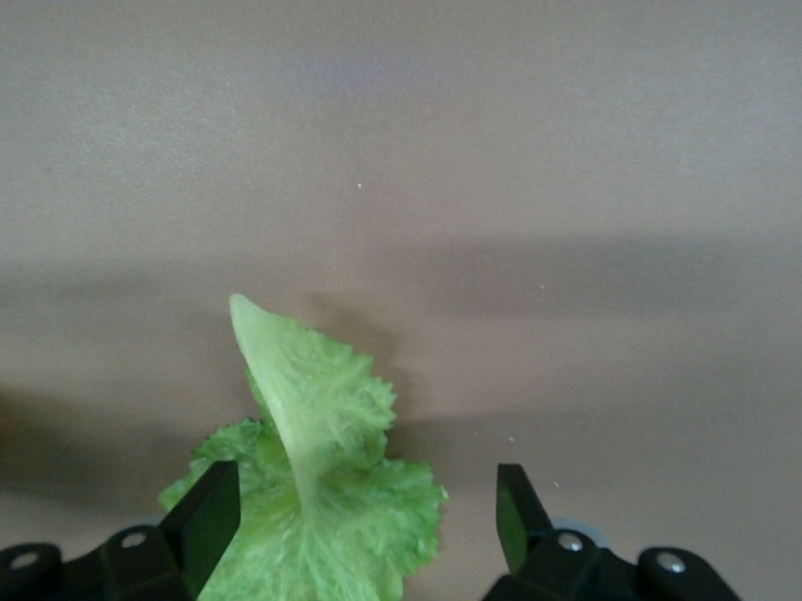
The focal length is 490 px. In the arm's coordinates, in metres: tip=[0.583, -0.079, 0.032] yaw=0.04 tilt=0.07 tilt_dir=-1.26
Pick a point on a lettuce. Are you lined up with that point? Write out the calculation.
Lettuce: at (313, 426)
Where the gripper would land: (374, 453)
Offset right in the picture ~ -0.019 m
Offset up in the picture ~ 0.017 m
Picture right, in the arm's axes = (cos(yaw), sin(yaw)) = (cos(0.04), sin(0.04)) = (0.999, 0.040)
Picture up, in the arm's axes = (-sin(yaw), cos(yaw)) = (-0.040, 0.999)
Move = offset right * picture right + offset up * picture up = -0.019 * (0.999, 0.040) + 0.017 * (-0.040, 0.999) = (-0.020, 0.016) m
Goal = tip + move = (0.583, -0.079) + (-0.020, 0.016) = (0.563, -0.063) m
Distance to move = sqrt((-0.020)**2 + 0.016**2) = 0.026 m
Lined up (within 0.02 m)? 0.026 >= 0.02, so no
